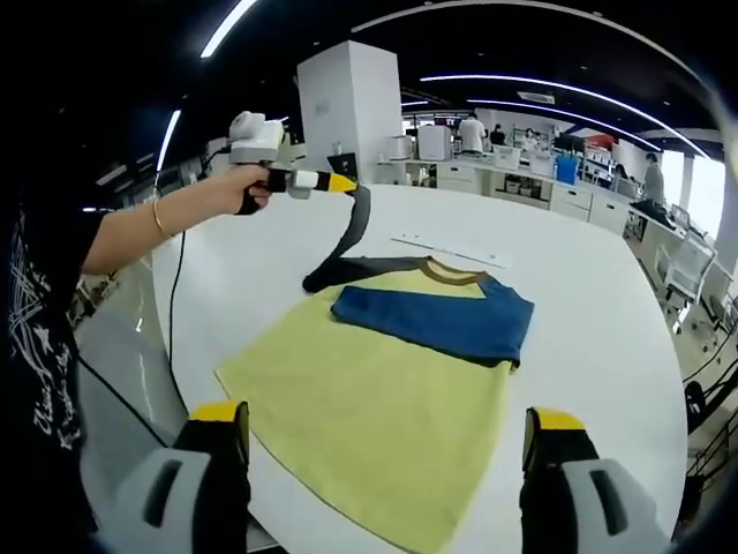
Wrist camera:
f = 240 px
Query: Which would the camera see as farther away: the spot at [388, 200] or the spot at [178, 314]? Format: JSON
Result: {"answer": "spot at [388, 200]"}
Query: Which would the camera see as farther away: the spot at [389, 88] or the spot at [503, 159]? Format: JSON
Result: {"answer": "spot at [389, 88]"}
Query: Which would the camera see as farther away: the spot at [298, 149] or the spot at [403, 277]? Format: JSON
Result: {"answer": "spot at [298, 149]"}
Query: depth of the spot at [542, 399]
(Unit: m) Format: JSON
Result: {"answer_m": 0.223}
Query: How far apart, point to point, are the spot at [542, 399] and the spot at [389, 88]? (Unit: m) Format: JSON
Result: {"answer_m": 3.707}
